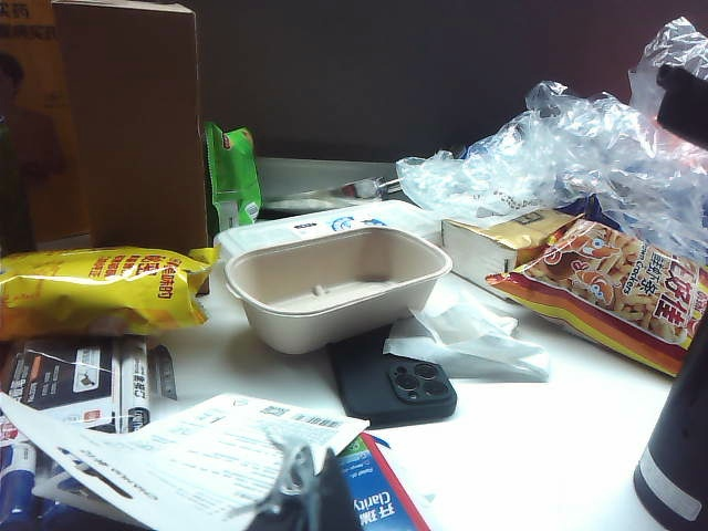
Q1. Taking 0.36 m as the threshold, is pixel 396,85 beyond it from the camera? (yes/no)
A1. yes

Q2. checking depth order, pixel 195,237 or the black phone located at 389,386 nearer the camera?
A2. the black phone located at 389,386

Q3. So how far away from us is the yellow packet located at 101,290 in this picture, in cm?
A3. 33.0 cm

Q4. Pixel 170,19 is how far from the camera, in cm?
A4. 35.8 cm

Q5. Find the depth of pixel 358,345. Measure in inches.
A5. 15.5 in

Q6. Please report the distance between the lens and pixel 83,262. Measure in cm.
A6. 35.7 cm

